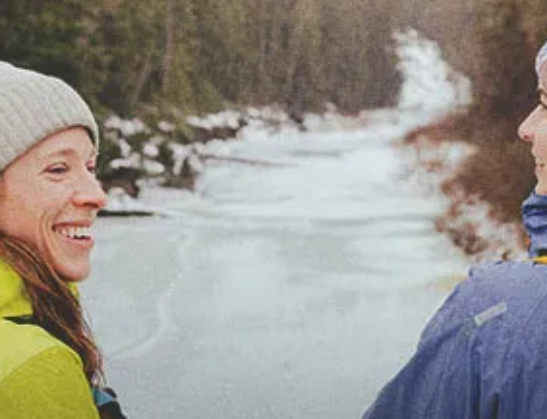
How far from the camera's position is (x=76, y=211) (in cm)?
145

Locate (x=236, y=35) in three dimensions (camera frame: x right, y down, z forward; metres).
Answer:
(-1.84, -8.68, 44.62)

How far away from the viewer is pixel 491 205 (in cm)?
1557

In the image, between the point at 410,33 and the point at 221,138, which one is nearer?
the point at 221,138

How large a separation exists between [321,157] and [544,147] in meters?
28.1

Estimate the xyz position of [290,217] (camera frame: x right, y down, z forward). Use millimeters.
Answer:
(377, 182, 18655)

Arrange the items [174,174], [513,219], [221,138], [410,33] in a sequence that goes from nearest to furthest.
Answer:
[513,219], [174,174], [221,138], [410,33]

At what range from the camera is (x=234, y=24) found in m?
44.2

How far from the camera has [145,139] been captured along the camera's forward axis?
23750mm

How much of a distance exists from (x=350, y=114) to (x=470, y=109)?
29.1 m

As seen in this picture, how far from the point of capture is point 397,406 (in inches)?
55.0

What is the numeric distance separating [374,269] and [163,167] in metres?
9.32

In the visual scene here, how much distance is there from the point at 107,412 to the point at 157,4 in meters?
31.9

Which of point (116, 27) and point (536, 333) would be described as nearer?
point (536, 333)

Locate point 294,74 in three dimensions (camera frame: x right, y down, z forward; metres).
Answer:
(1.23, -7.67, 50.49)

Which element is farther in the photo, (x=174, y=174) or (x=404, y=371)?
(x=174, y=174)

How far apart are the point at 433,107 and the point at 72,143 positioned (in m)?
29.8

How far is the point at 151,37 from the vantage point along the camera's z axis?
2969 centimetres

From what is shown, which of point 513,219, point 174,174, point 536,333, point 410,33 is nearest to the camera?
point 536,333

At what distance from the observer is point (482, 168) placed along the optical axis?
1667 cm

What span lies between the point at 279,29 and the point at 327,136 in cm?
1561

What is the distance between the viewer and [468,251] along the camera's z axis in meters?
15.0

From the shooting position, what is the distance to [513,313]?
1264 millimetres
